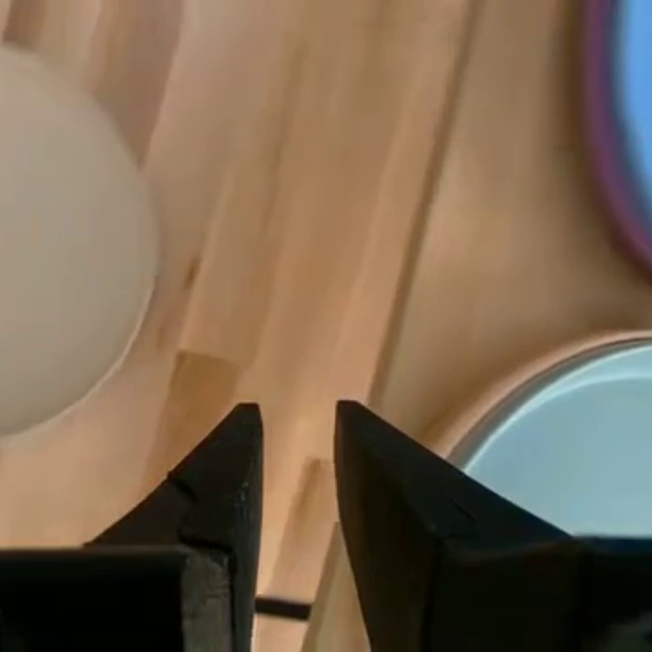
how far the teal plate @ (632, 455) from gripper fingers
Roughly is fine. 0.16 metres away.
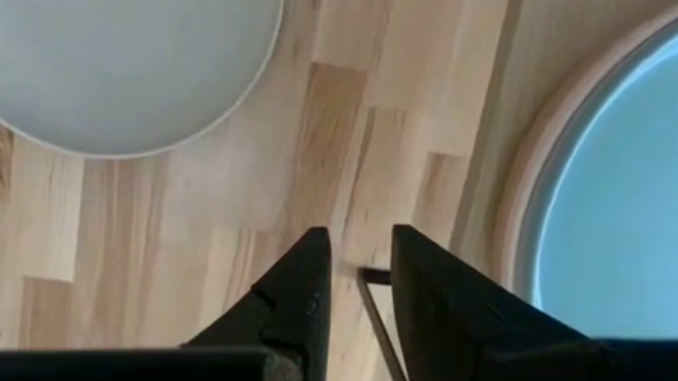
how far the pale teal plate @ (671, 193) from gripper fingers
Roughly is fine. 0.14 metres away.
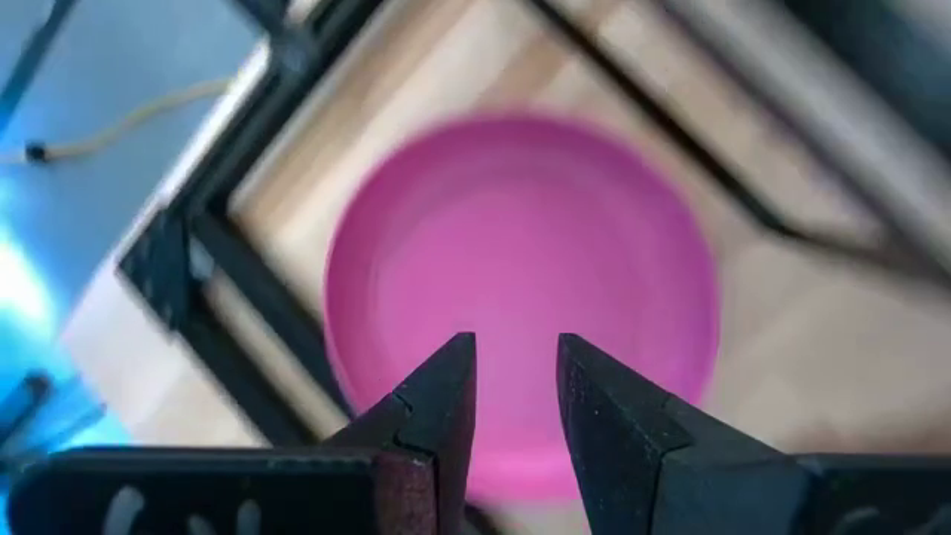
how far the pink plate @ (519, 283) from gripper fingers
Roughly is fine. 0.15 metres away.
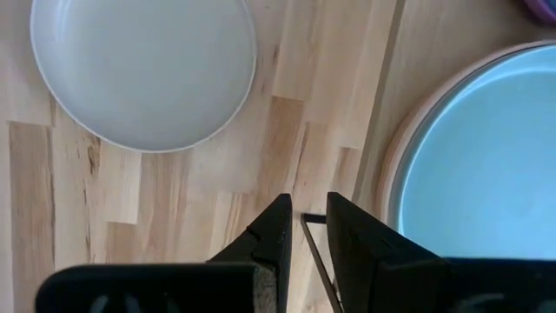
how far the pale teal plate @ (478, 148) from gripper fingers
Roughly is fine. 0.14 metres away.
